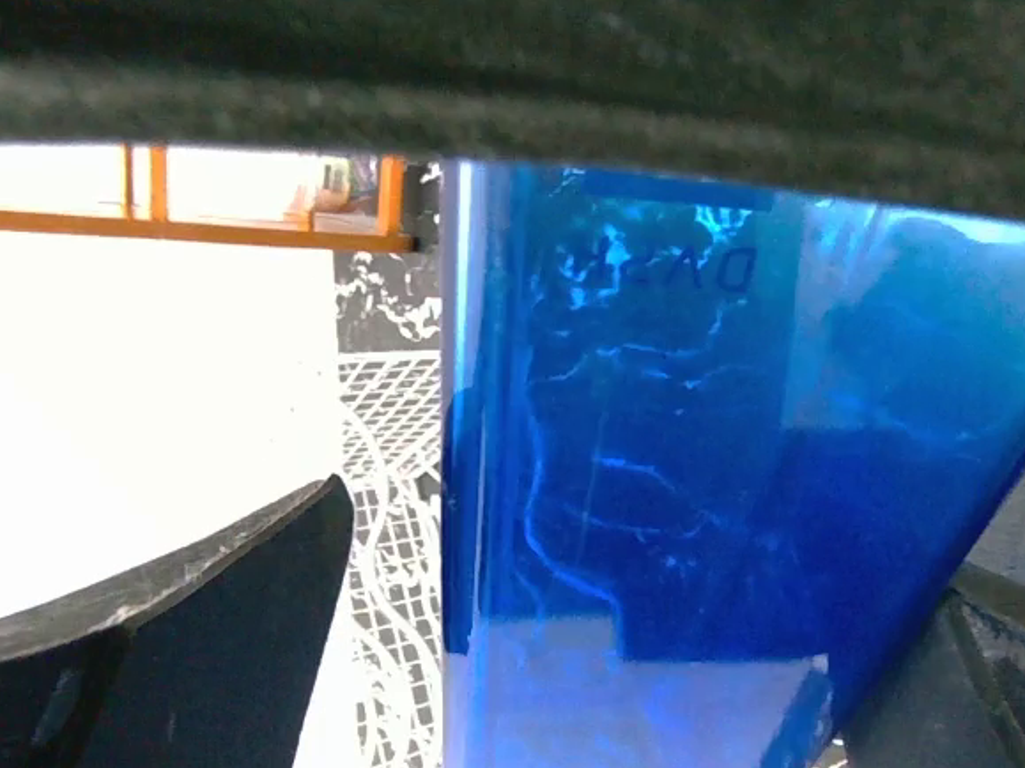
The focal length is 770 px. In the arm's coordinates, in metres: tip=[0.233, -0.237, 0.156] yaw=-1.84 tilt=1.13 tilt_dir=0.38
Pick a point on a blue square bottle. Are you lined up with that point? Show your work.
Blue square bottle: at (763, 370)
Spot straight below the gripper: (937, 446)
Offset right in the image ≈ 0.078 m, ignoring height (the point only appears left of the landing spot because of the viewpoint)
Offset up in the image ≈ 0.028 m
Image right, in the arm's axes = (cos(yaw), sin(yaw)) = (cos(-1.84), sin(-1.84)) = (-0.266, -0.964)
Image up, in the arm's axes = (-sin(yaw), cos(yaw)) = (0.964, -0.266)
Move = offset right · image right + offset up · image up = 0.078 · (-0.266, -0.964) + 0.028 · (0.964, -0.266) = (0.006, -0.083) m
Goal = tip + move = (0.233, -0.237) + (0.006, -0.083) = (0.239, -0.320) m
Length of the move = √(0.006² + (-0.083)²) = 0.083 m
Lined up (within 0.02 m)? 0.083 ≥ 0.02, so no
